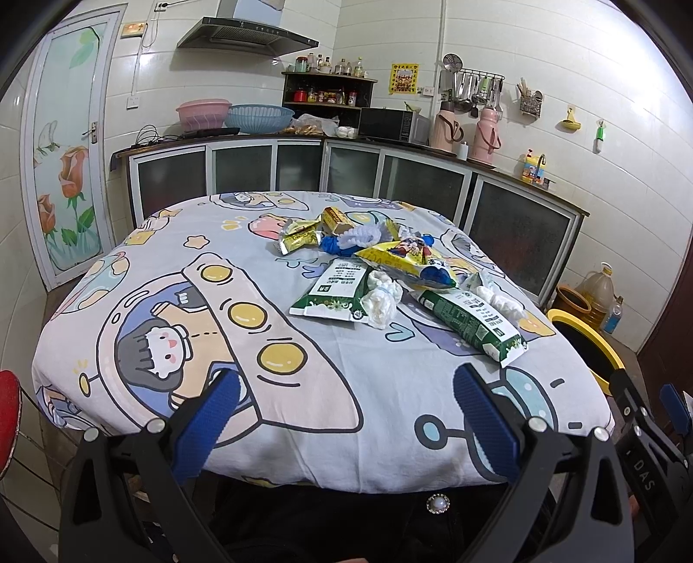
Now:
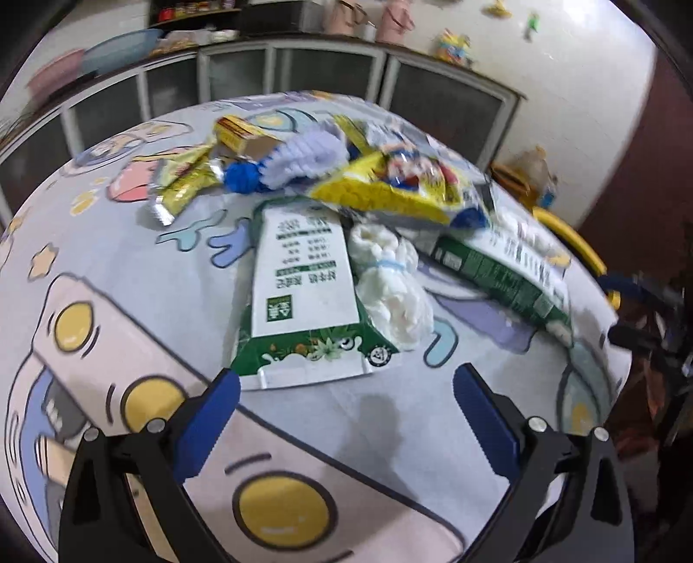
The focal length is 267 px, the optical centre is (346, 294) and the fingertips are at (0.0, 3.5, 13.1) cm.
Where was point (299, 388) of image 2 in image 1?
[319, 320]
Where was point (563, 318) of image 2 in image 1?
[495, 341]
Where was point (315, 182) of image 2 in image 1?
[361, 249]
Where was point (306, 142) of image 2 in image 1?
[362, 229]
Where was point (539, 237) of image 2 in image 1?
[508, 303]
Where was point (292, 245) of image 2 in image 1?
[340, 271]
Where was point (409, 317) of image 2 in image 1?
[381, 310]
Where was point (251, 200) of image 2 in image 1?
[332, 257]
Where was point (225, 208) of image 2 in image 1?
[318, 257]
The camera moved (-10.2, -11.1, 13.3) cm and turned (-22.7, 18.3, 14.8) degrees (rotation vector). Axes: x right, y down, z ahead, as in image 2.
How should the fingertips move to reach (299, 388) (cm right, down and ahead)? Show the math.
In image 1: (319, 320)
Lens distortion: small
With the camera's turn undone = (319, 320) rotated by (22.7, -18.3, -14.8) degrees = (218, 229)
Parallax in y = 229 - 388 = -159 px
Pixels from centre = 229 - 294 = -65 px
Depth = (focal length · move down - pixels from centre · move ahead) / parallax = (267 · (-11.1) - (-65) · 13.3) / (-159) = (-2963.7 - (-864.5)) / (-159) = -2099.2 / (-159) = 13.2 cm
Right of the camera ≈ -2.4 cm
Down from the camera ≈ 4.9 cm
From the fingertips = (right, down, depth) - fingertips = (-2.4, 4.9, 13.2) - (0.0, 3.5, 13.1) = (-2.4, 1.4, 0.1) cm
Between the fingers? maybe
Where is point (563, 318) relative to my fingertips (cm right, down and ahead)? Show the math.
In image 1: (495, 341)
Lens distortion: too large to triangulate
Depth ≈ 16.0 cm
Right of the camera ≈ 17.3 cm
Down from the camera ≈ 1.9 cm
From the fingertips = (right, down, depth) - fingertips = (17.3, 1.9, 16.0) - (0.0, 3.5, 13.1) = (17.3, -1.6, 2.9) cm
Between the fingers? no
